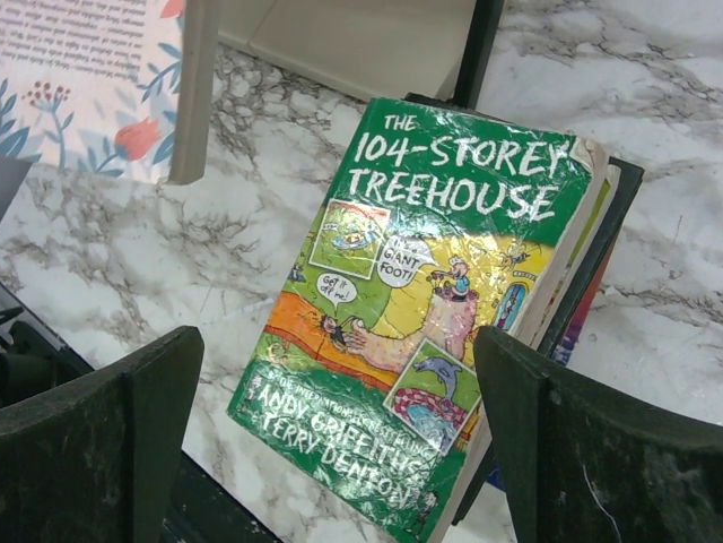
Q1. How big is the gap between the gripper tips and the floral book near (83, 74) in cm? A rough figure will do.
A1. 17 cm from the fingertips.

